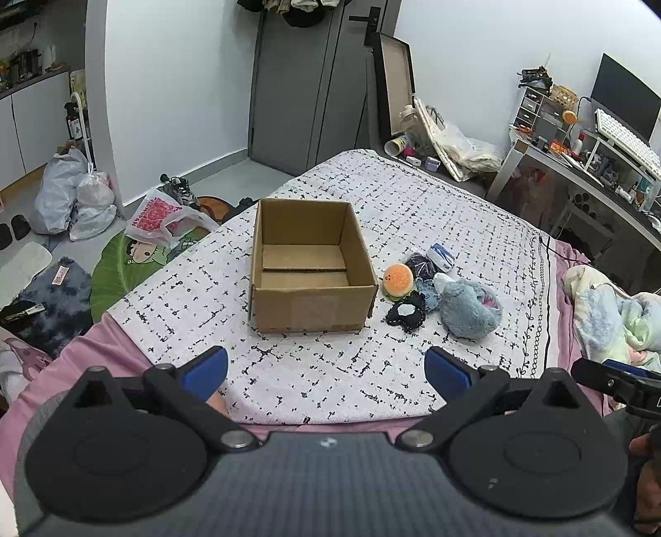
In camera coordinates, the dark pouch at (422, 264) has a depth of 0.523 m.
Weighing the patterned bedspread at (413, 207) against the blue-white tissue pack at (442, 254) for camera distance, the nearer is the blue-white tissue pack.
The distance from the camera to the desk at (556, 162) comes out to 0.674 m.
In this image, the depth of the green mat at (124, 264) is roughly 1.027 m.
